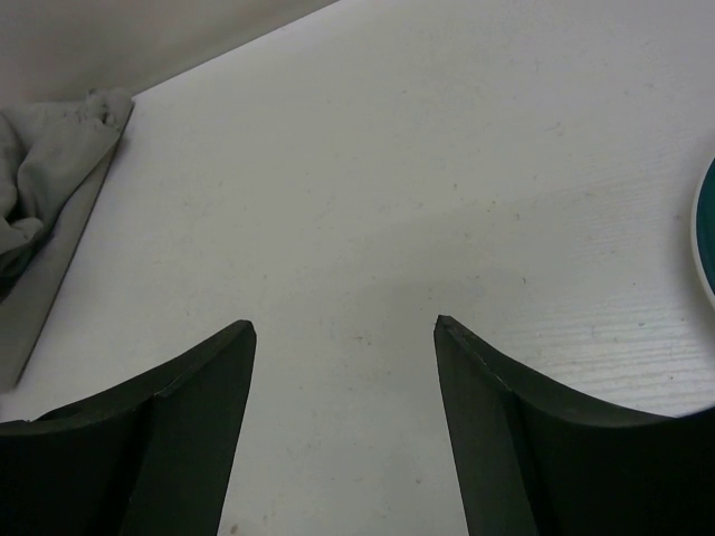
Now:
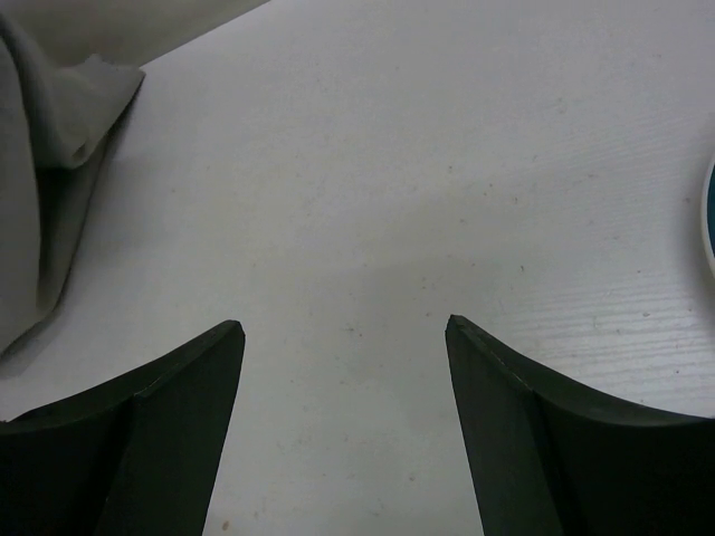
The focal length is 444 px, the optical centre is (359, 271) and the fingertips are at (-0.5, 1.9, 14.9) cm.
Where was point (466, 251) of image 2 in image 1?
[470, 264]
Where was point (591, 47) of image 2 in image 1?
[588, 74]
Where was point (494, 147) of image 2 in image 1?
[496, 167]
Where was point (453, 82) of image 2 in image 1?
[456, 105]
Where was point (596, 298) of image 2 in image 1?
[594, 309]
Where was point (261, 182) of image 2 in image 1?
[272, 198]
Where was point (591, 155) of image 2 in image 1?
[588, 175]
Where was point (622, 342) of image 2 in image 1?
[619, 350]
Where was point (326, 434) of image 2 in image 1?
[335, 439]
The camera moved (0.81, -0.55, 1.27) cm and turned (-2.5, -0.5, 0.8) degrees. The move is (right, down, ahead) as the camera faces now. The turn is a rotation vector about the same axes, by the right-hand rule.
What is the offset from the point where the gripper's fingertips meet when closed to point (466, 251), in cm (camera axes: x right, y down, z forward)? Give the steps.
Match in image 1: (470, 264)
Lens distortion: small
Without the rotation = (470, 264) rotated by (2.5, 0.5, -0.8) degrees = (474, 243)
Disparity in x = 474 - 466 = 8 px, too small to triangulate
Estimated depth ≈ 26.6 cm
Right of the camera = (x - centre x) · depth / focal length = (466 - 359) · 26.6 / 444 = 6.4 cm
Down from the camera = (y - centre y) · depth / focal length = (251 - 271) · 26.6 / 444 = -1.2 cm
From the fingertips = (right, down, depth) - fingertips = (6.4, -1.2, 26.6) - (-0.5, 1.9, 14.9) = (6.9, -3.1, 11.7) cm
If I closed now, would that point be between the fingertips? no
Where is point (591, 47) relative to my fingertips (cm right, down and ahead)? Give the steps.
Match in image 1: (588, 74)
Lens distortion: small
Without the rotation = (588, 74) rotated by (2.5, 0.5, -0.8) degrees = (595, 46)
Disparity in x = 595 - 591 = 4 px, too small to triangulate
Estimated depth ≈ 27.6 cm
Right of the camera ≈ 14.7 cm
Down from the camera ≈ -14.2 cm
From the fingertips = (right, down, depth) - fingertips = (14.7, -14.2, 27.6) - (-0.5, 1.9, 14.9) = (15.2, -16.1, 12.7) cm
If I closed now, would that point be between the fingertips? no
